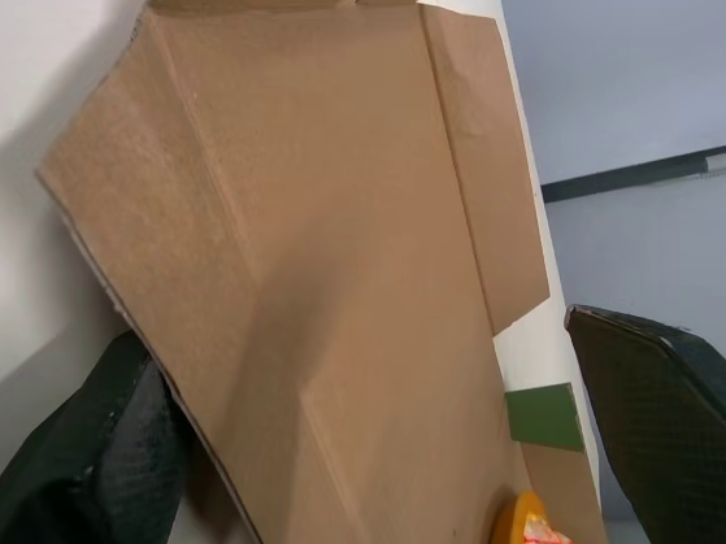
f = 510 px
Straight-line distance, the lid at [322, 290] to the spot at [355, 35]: 10.6 cm.
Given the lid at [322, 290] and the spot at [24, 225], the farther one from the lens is the lid at [322, 290].
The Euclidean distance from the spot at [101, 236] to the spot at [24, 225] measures 1.4 cm.
